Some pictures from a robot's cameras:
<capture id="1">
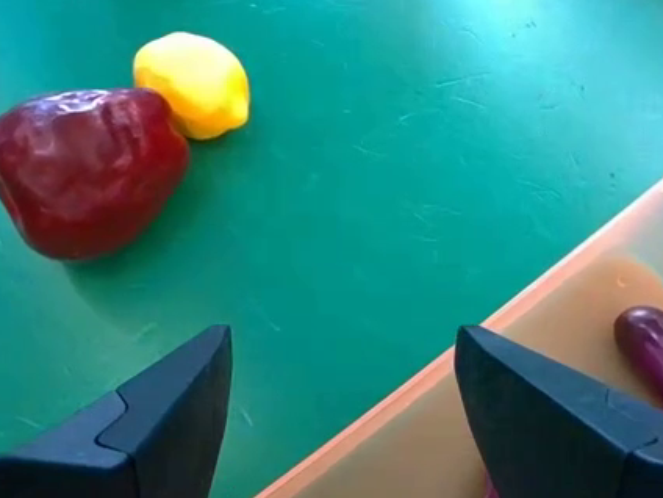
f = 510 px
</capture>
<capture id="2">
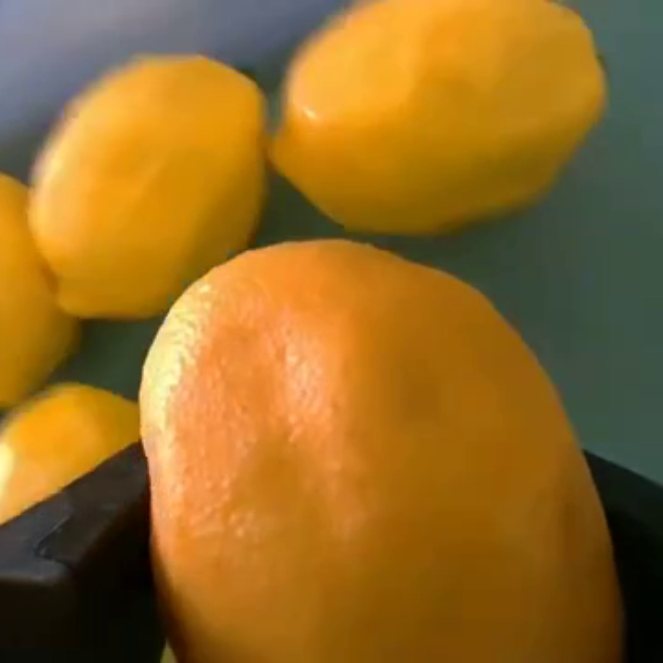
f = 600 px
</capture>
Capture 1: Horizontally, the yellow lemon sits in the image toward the left.
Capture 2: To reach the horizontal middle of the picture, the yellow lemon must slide right.
